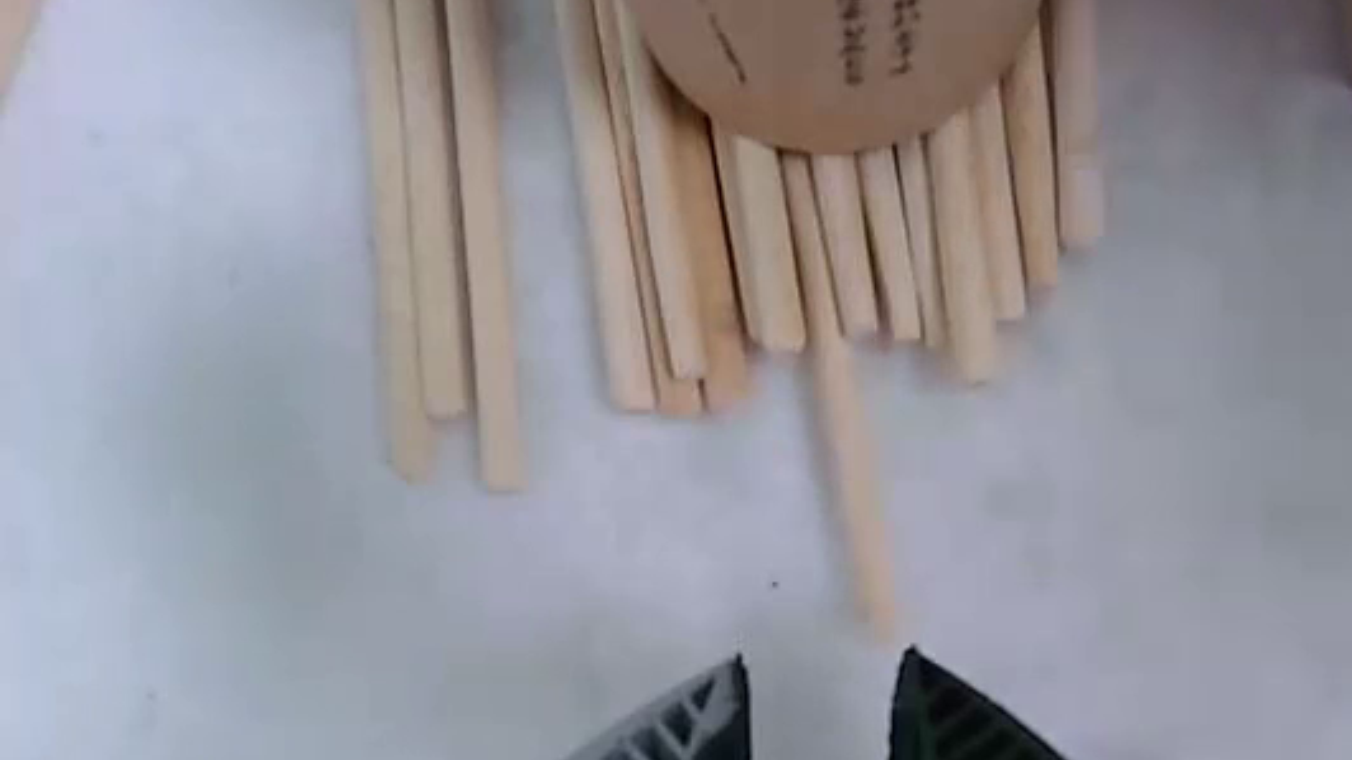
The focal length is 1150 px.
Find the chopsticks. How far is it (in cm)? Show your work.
Position in the image: (761, 252)
Edge pixels: (744, 138), (779, 352)
Apparent size = √((779 - 744)² + (352 - 138)²) = 217 px
Actual size ≈ 3.1 cm
Distance = focal length × actual size / apparent size = 1150 × 3.1 / 217 = 16.4 cm
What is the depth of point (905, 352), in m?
0.182
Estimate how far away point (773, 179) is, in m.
0.169
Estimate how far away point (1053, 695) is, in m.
0.185
